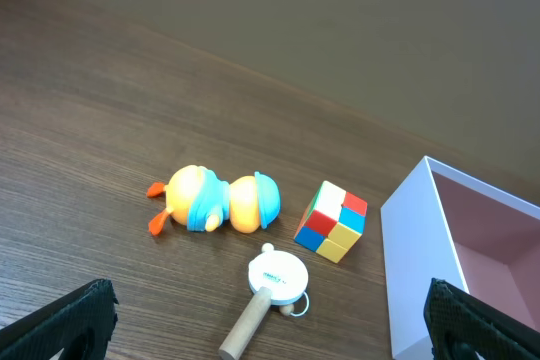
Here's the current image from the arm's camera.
Left/right offset of the cube located at column 331, row 220 with respect to the end effector? Write numbers in words.
=> Right fifty-five millimetres
Project the fingertip-to-cube located at column 331, row 220 vector onto the approach axis: how long is it? Write numbers in words.
=> One hundred seventy-seven millimetres
How far away is the rattle located at column 271, row 291 from the hand's fingertips? Write numbers in words.
=> One hundred seventy-one millimetres
